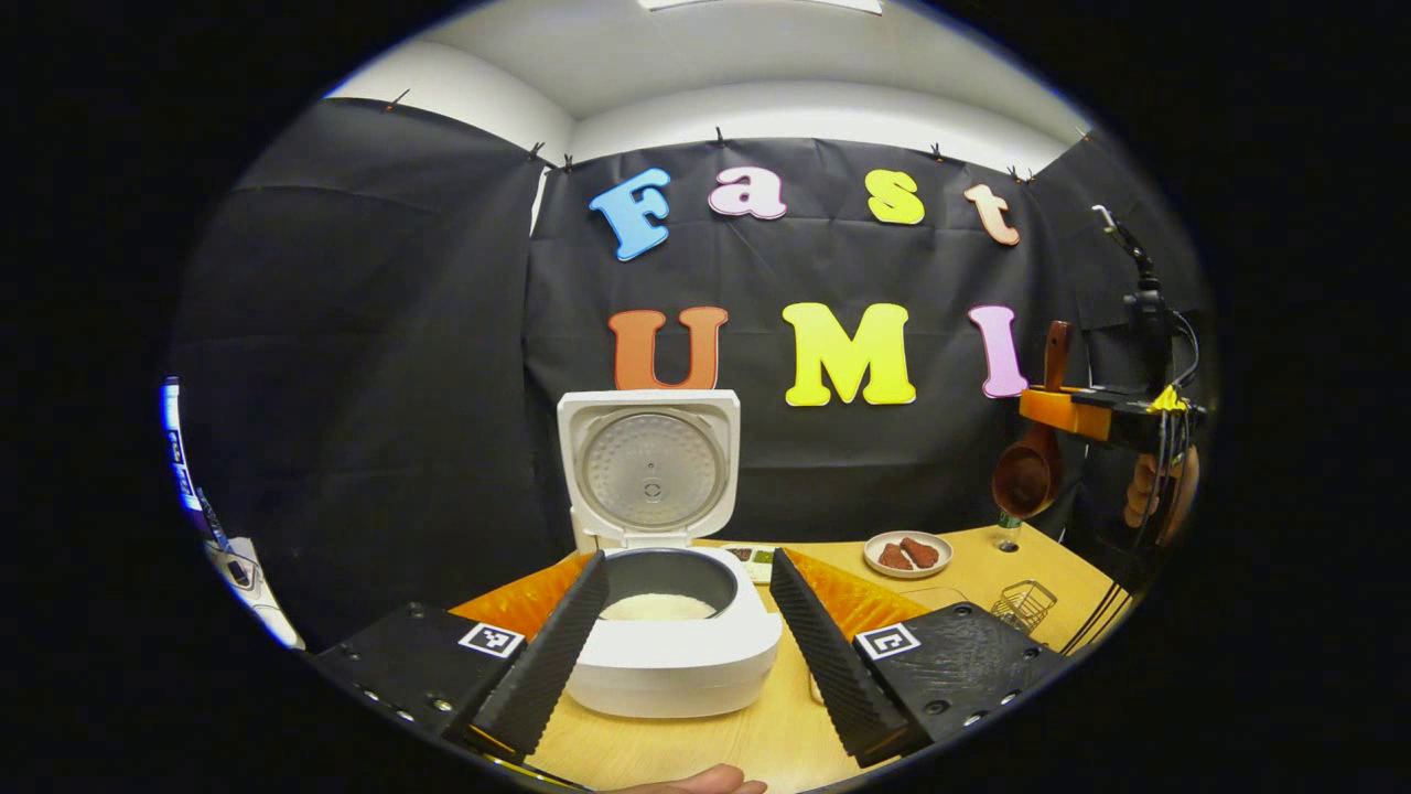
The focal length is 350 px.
Give me the width of the lid near (648, 439), please. Tell me briefly.
Just about 22.2 centimeters.

Which is more close to camera, the lid near (648, 439) or the small dish near (884, 538)? Answer in a sentence.
Pretty sure it's the lid.

